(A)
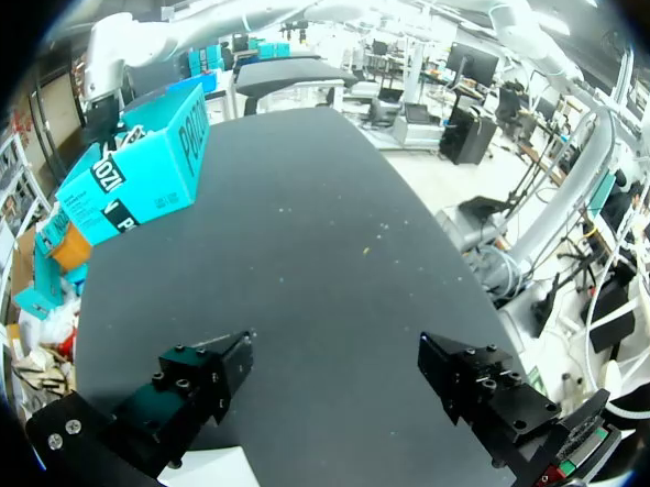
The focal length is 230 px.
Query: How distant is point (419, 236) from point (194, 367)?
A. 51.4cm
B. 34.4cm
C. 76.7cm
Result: B
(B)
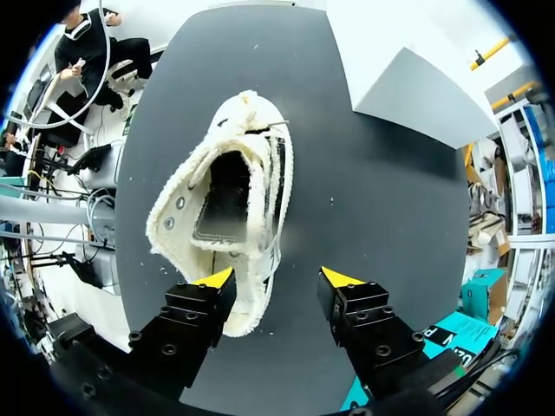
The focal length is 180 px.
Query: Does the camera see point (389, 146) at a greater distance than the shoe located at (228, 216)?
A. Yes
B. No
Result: A
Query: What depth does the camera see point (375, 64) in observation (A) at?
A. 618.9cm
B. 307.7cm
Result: B
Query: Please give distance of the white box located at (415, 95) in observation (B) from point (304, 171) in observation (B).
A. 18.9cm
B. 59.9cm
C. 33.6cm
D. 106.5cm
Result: A
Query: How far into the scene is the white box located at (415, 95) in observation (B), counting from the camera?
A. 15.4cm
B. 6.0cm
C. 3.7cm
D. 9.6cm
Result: A
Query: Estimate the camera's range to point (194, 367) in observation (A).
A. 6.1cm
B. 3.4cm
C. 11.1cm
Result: A
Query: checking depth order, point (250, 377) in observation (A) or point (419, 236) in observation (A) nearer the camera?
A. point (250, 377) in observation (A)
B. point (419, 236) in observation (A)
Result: A
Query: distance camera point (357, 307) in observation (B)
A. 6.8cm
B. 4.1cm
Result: A
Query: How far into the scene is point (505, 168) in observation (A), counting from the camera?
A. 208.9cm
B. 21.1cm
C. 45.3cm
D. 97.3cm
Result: A
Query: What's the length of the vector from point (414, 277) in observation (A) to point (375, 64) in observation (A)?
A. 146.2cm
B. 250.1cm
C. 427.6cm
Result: C
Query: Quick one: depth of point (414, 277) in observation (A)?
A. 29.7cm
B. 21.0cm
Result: A
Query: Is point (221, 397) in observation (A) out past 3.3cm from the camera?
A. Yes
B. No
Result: A
